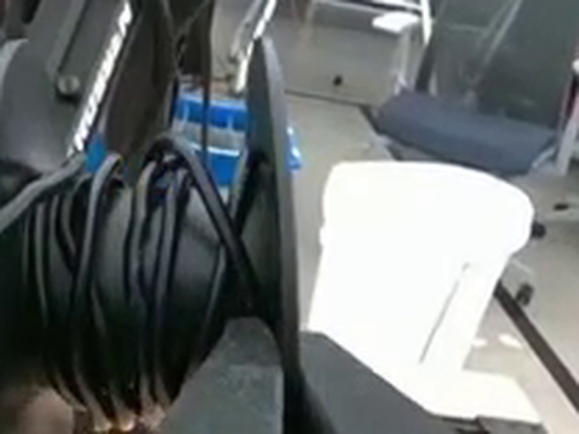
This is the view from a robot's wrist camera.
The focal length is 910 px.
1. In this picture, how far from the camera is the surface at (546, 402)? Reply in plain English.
Seen from the camera, the surface at (546, 402) lies at a depth of 246.6 centimeters.
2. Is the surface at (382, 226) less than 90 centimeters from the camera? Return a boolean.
false
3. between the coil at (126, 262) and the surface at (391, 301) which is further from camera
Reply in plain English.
For the coil at (126, 262) versus the surface at (391, 301), the deeper object is the surface at (391, 301).
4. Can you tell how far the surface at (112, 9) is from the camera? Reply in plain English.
The camera sees the surface at (112, 9) at a depth of 41.7 centimeters.
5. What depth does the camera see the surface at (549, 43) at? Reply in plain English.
The distance from the camera to the surface at (549, 43) is 286.4 centimeters.
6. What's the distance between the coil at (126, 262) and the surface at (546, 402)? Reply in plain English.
The coil at (126, 262) and the surface at (546, 402) are 249.3 centimeters apart.
